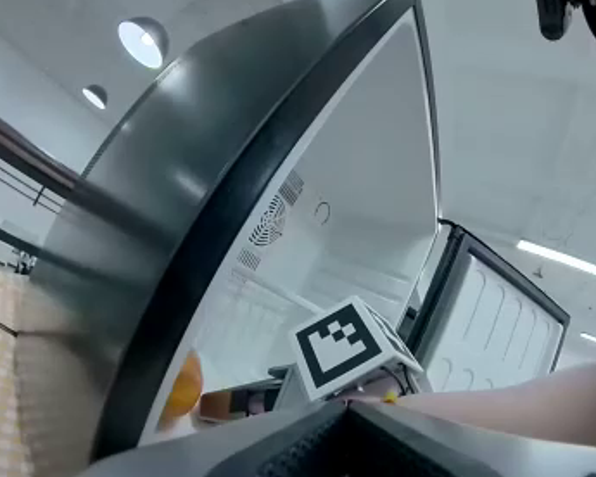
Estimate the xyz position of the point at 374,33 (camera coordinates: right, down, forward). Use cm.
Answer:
(4.4, -13.7, 14.7)

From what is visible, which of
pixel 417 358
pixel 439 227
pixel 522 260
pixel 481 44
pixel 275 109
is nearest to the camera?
pixel 275 109

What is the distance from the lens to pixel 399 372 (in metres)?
0.169

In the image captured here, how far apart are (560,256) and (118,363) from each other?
4.693 m

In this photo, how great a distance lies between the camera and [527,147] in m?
2.271

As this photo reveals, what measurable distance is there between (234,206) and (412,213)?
0.383 m

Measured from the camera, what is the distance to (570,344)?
3154 millimetres

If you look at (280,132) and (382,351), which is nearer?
(280,132)

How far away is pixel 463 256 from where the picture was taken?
411 millimetres

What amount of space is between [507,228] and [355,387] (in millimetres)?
4609

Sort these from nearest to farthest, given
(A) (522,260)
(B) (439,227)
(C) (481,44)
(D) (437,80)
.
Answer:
(B) (439,227)
(C) (481,44)
(D) (437,80)
(A) (522,260)

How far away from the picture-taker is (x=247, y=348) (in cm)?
45.4

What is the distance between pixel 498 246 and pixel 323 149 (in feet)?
15.845

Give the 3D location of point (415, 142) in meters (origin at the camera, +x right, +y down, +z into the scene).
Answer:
(0.139, -0.121, 0.292)

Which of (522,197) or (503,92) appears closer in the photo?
(503,92)

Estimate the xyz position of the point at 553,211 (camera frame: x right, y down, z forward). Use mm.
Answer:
(3422, -485, 2558)

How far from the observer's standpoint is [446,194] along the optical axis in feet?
11.962

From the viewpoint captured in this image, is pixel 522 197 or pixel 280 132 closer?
pixel 280 132

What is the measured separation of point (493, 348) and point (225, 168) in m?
0.549

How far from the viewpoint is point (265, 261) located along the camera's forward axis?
435 mm

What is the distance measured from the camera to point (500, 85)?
1995 millimetres

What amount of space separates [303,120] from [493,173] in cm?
381.0

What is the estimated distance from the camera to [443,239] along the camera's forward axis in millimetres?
440
